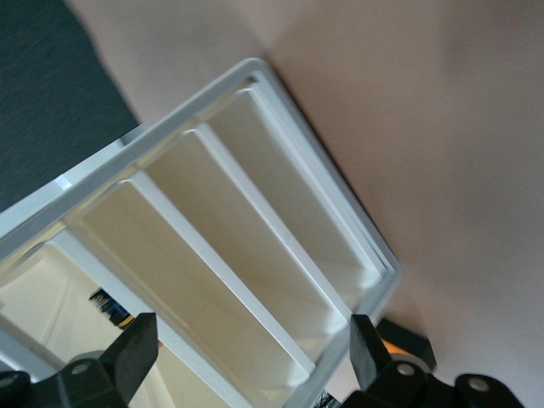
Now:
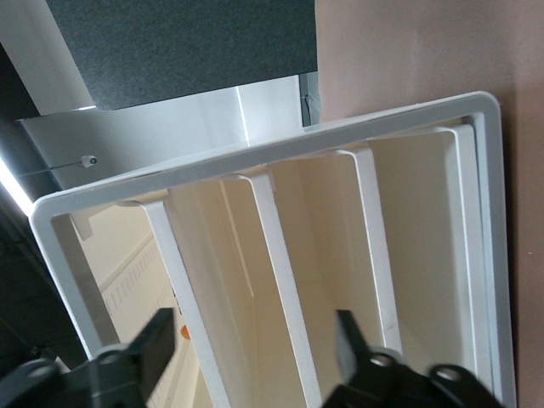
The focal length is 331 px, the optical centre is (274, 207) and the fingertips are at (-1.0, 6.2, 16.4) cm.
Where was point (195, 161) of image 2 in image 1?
[69, 188]
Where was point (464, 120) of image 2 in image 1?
[251, 80]
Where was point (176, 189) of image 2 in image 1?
[69, 214]
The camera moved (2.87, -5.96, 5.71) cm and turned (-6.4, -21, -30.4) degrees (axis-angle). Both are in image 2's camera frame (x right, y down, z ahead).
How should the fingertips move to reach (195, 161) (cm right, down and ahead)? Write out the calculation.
Same point in image 1: (69, 188)
Lens distortion: small
With the camera's turn undone = (69, 188) rotated by (6.4, 21, 30.4) degrees = (245, 95)
Parallax in y = 95 − 161 = -66 px
Pixels from centre = 95 − 207 = -112 px
Depth = (focal length × move down − pixels from centre × move ahead) ÷ parallax = (331 × (-5.96) − (-112) × 5.71) ÷ (-66) = (-1972.76 − (-639.52)) ÷ (-66) = -1333.24 ÷ (-66) = 20.2 cm
Right of the camera = (x − centre x) × depth ÷ focal length = (195 − 274) × 20.2 ÷ 331 = -4.8 cm
Down from the camera = (y − centre y) × depth ÷ focal length = (161 − 207) × 20.2 ÷ 331 = -2.8 cm
From the fingertips = (right, down, depth) − fingertips = (-4.8, -2.8, 20.2) − (-1.0, 6.2, 16.4) = (-3.8, -9.0, 3.8) cm
Between the fingers? no
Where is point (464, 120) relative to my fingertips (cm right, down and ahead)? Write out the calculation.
Same point in image 1: (251, 80)
Lens distortion: small
With the camera's turn undone = (251, 80) rotated by (6.4, 21, 30.4) degrees = (462, 65)
Parallax in y = 65 − 120 = -55 px
Pixels from centre = 65 − 207 = -142 px
Depth = (focal length × move down − pixels from centre × move ahead) ÷ parallax = (331 × (-5.96) − (-142) × 5.71) ÷ (-55) = (-1972.76 − (-810.82)) ÷ (-55) = -1161.94 ÷ (-55) = 21.1 cm
Right of the camera ≈ 12.3 cm
Down from the camera ≈ -5.6 cm
From the fingertips = (right, down, depth) − fingertips = (12.3, -5.6, 21.1) − (-1.0, 6.2, 16.4) = (13.3, -11.8, 4.7) cm
Between the fingers? no
